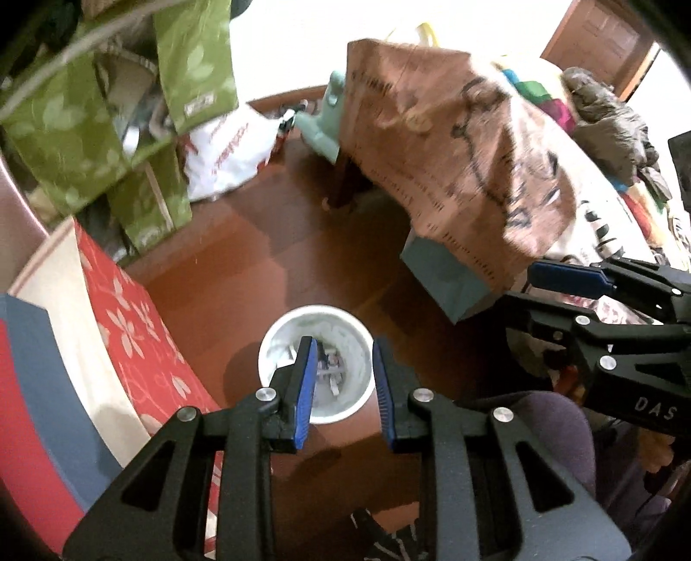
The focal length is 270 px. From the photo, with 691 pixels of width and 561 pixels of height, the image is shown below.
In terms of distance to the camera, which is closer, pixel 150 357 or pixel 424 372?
pixel 150 357

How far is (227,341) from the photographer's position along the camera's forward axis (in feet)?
1.763

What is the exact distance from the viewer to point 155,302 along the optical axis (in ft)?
1.725

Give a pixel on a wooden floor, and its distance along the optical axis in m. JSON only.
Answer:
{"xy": [268, 267], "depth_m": 0.630}

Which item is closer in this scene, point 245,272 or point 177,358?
point 177,358

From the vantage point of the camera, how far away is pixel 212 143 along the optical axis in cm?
56.7

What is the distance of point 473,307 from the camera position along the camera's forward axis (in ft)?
1.986

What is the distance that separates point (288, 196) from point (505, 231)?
23.37 inches

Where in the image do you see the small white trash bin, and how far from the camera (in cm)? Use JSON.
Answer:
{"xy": [277, 340], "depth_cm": 43.2}

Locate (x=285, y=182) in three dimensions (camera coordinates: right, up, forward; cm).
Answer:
(-18.5, 29.2, 75.0)

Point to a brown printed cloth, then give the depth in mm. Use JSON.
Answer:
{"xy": [466, 142], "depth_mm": 294}

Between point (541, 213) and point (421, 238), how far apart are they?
350 mm

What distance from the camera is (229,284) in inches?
23.26

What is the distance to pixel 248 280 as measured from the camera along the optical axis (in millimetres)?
605

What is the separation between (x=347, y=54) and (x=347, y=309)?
55.2 centimetres

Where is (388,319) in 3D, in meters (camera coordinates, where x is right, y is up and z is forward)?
(0.102, -0.099, 0.637)

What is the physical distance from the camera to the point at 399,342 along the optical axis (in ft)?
2.032

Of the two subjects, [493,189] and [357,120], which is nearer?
[493,189]

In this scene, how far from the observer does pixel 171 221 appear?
563 millimetres

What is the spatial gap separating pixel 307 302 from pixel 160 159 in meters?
0.480
